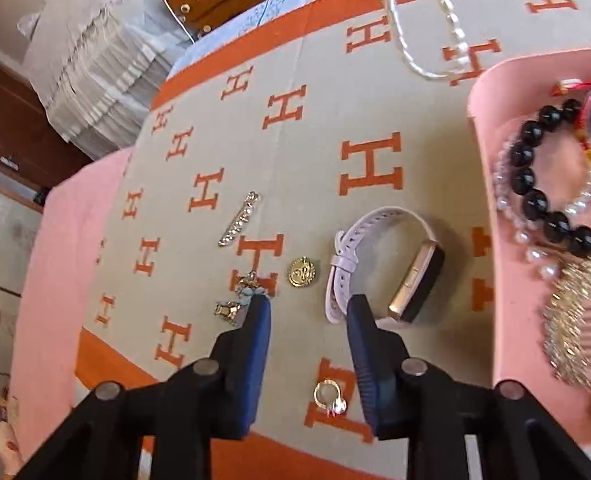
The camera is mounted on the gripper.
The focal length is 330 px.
Operator: What's the depth to the pink cardboard box at (483, 100)?
Robot: 5.3 in.
Operator: Depth check: is the spot at (430, 152) in front of the spot at (563, 315) from the camera's point of view?
Robot: No.
Operator: How far into the scene is the spot at (266, 68), counting from the camera?
Robot: 13.3 in.
Operator: Which of these two is further from the camera: the spot at (543, 332), the spot at (406, 140)?
Robot: The spot at (406, 140).
Operator: What's the depth of the spot at (383, 185) in this frame?
Robot: 8.0 in.
Operator: Would the spot at (354, 315) be more than 5 in from the camera in this shot?
Robot: No.
Operator: Distance, the spot at (266, 68) to the spot at (563, 315)?
Robot: 14.1 in.
Operator: Measure the straight-line distance from the pink cardboard box at (483, 100) to the spot at (430, 152).
Robot: 2.3 in.
